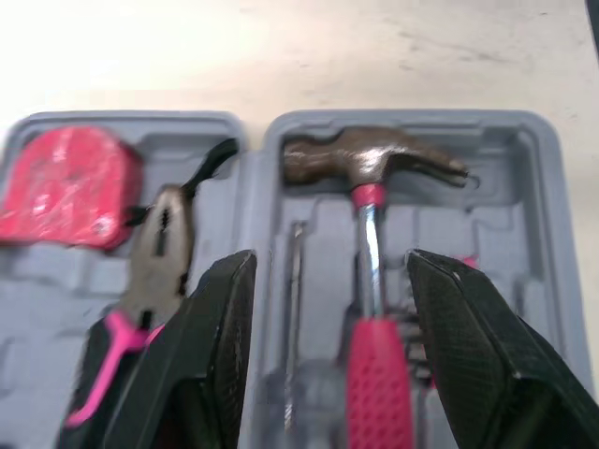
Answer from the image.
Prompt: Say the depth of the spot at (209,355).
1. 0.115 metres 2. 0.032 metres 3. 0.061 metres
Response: 3. 0.061 metres

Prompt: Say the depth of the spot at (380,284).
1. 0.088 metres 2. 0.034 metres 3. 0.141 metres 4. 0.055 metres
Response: 3. 0.141 metres

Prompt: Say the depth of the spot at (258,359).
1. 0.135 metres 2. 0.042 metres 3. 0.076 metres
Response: 1. 0.135 metres

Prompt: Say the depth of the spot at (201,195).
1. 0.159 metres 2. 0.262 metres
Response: 1. 0.159 metres

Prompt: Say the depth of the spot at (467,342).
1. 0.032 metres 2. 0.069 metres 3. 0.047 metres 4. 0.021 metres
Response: 2. 0.069 metres

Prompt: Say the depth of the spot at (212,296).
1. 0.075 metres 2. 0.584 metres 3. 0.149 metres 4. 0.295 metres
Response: 1. 0.075 metres

